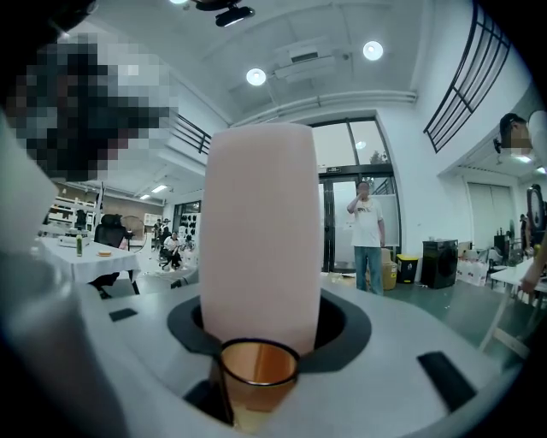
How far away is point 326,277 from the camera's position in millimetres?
2481

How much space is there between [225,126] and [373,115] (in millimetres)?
4834

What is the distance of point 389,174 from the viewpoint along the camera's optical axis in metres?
2.477

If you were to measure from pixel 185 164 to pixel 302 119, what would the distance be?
11.579 feet

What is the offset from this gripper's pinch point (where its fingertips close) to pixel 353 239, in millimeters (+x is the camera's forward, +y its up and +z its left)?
(1622, -312, -1228)

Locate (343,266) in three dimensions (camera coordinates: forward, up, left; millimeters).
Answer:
(2685, -1194, -1670)

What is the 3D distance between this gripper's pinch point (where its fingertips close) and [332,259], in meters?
3.232

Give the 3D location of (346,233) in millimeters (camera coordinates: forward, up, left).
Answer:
(2767, -411, -1752)

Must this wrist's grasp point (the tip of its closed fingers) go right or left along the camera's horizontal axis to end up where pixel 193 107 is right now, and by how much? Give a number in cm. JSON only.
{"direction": "left", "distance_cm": 223.6}

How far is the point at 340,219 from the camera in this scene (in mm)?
2872

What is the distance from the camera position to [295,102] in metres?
3.003

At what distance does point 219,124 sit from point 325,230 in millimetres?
4623

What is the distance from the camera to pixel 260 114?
352.1 centimetres

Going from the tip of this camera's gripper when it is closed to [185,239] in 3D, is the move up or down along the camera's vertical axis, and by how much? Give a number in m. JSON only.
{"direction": "down", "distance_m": 1.017}

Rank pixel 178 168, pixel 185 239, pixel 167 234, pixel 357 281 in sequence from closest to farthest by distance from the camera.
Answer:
pixel 357 281 → pixel 178 168 → pixel 167 234 → pixel 185 239

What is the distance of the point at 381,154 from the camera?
2.599 meters

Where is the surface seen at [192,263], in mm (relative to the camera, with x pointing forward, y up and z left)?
(3793, -1625, 2661)

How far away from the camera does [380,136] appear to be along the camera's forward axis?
261.5 cm

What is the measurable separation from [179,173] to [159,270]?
2.952m

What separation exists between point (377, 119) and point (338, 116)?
1.187 meters

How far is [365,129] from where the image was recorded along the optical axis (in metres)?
2.838

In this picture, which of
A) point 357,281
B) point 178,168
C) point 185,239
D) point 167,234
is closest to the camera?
point 357,281

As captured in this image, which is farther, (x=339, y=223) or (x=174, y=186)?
(x=174, y=186)

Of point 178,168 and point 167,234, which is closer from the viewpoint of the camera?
point 178,168

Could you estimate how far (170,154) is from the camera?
7.092ft

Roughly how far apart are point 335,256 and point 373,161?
262.7cm

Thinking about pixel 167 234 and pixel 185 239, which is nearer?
pixel 167 234
